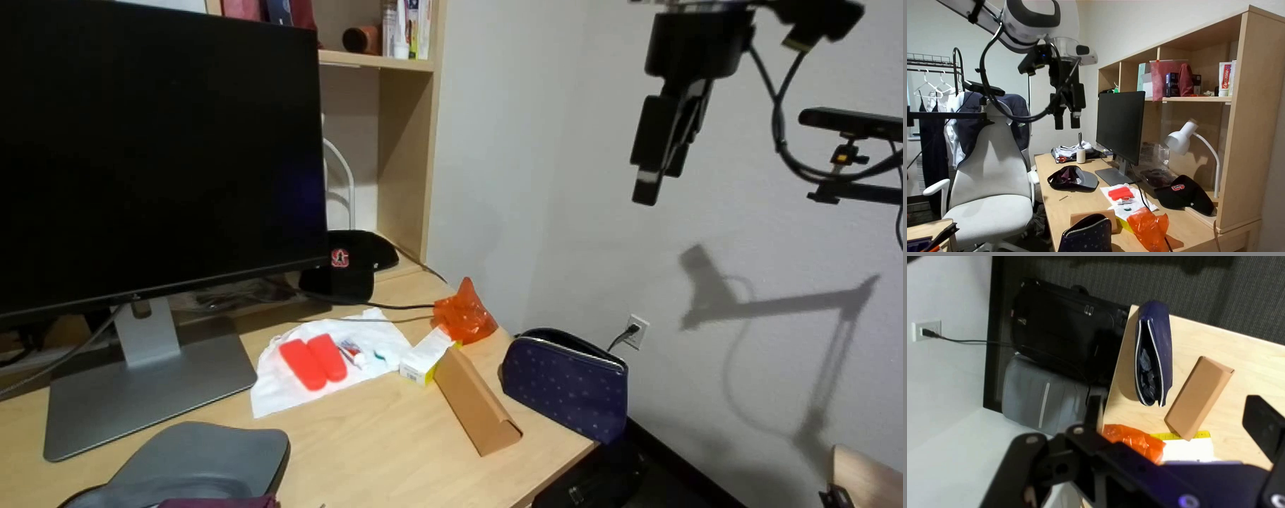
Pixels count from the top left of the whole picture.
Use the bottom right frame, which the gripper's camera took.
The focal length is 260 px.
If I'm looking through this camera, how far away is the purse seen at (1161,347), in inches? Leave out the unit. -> 17.1
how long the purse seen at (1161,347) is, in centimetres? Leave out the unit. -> 19.0
